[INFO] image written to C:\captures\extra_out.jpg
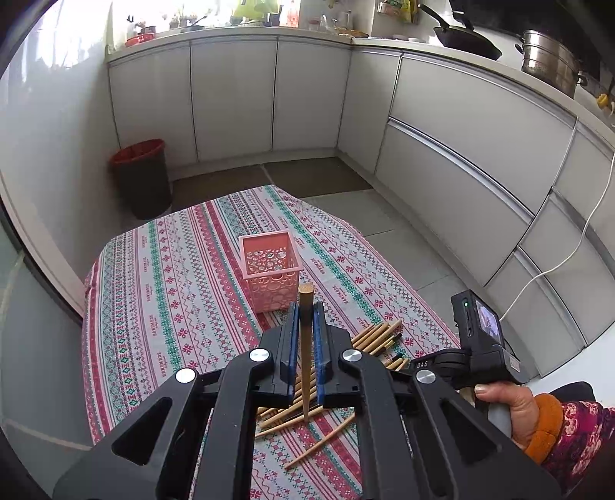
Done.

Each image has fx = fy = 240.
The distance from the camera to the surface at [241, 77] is 857 millimeters.
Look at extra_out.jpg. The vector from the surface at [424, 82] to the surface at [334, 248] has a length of 760 millimeters.
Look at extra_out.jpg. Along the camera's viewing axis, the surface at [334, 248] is 479 millimeters out.
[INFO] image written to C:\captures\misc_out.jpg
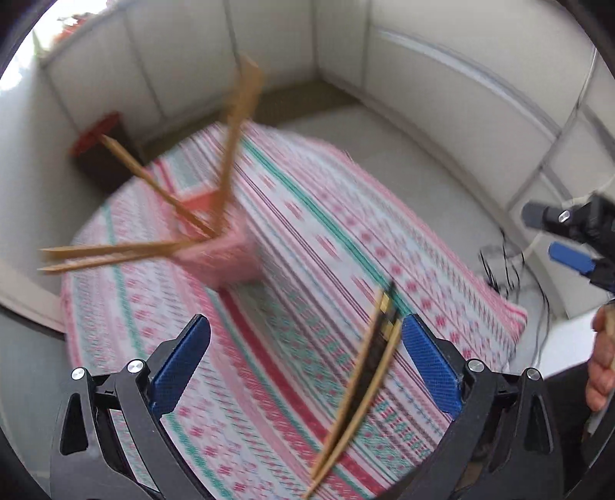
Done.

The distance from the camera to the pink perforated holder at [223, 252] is 192 millimeters.
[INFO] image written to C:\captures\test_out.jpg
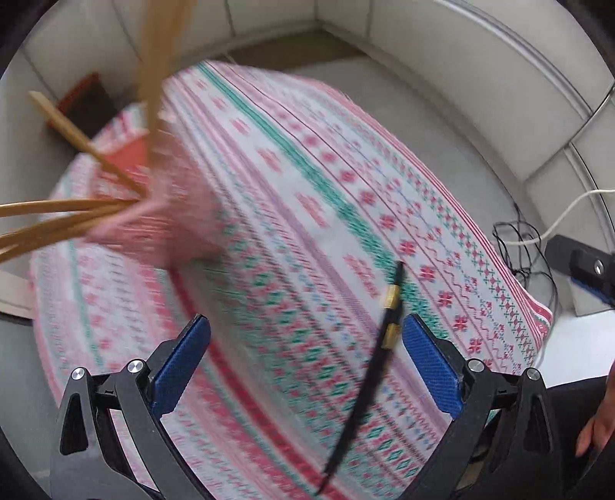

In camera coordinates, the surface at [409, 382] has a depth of 161 millimeters.
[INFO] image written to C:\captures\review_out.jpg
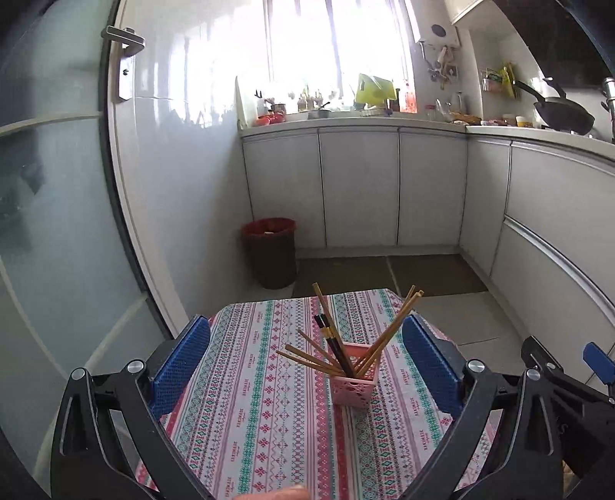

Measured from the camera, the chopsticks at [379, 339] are 334 millimeters away.
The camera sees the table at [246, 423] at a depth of 328 millimeters.
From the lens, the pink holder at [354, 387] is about 314 millimeters away.
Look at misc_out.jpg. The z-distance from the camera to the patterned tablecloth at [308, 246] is 296 millimeters.
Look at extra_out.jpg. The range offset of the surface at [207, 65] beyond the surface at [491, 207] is 168 millimeters.
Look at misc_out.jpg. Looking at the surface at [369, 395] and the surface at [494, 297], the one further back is the surface at [494, 297].
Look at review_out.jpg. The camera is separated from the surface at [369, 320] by 548 millimeters.
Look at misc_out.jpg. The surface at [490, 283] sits 423 millimeters from the camera.
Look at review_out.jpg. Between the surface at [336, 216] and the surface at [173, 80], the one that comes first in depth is the surface at [173, 80].
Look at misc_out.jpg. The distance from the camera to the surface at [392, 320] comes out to 248 millimeters.
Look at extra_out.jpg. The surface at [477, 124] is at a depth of 528 millimeters.
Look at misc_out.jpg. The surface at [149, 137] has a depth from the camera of 860 millimeters.
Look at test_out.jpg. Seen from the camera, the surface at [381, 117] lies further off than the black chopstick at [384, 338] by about 413 millimeters.
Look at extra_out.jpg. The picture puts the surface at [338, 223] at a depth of 543 millimeters.
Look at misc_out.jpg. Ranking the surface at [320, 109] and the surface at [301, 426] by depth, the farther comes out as the surface at [320, 109].
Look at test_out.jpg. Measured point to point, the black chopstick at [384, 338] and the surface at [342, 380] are 47 millimeters apart.
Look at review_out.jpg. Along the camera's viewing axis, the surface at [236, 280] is 1086 millimeters out.
